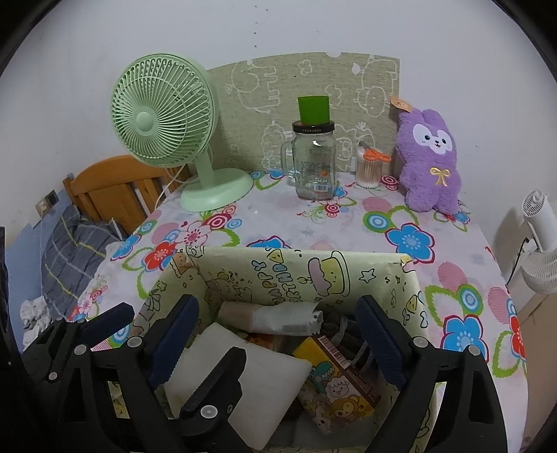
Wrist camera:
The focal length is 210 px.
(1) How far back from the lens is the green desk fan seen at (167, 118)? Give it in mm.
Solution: 254 millimeters
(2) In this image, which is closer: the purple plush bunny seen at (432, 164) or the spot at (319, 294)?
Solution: the spot at (319, 294)
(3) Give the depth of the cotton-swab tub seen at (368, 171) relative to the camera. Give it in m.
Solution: 0.381 meters
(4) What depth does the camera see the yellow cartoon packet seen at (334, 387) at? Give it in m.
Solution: 0.114 meters
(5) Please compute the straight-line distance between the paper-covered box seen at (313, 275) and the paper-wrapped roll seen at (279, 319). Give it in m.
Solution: 0.045 meters
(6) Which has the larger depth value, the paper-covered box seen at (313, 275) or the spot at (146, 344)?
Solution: the paper-covered box seen at (313, 275)
